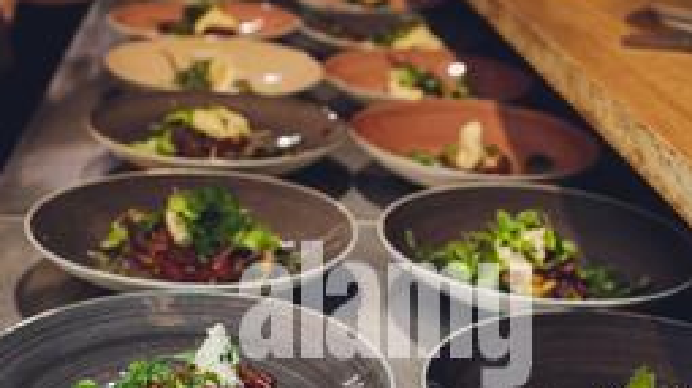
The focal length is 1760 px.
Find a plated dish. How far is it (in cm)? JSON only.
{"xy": [191, 231], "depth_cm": 150.6}
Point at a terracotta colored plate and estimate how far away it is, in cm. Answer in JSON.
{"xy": [500, 131], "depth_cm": 182.3}
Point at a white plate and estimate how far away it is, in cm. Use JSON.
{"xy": [229, 50], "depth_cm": 201.3}
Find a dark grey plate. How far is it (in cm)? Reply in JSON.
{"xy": [150, 191], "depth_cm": 161.4}
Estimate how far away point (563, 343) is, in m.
1.372
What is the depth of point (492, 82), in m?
1.988
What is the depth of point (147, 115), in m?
1.791
